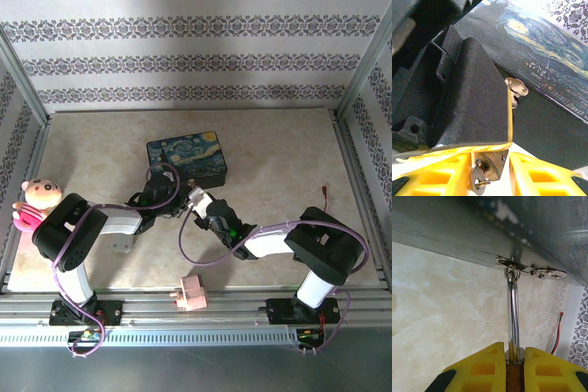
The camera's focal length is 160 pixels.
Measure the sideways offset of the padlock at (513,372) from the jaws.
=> Something like 1 millimeter to the left.
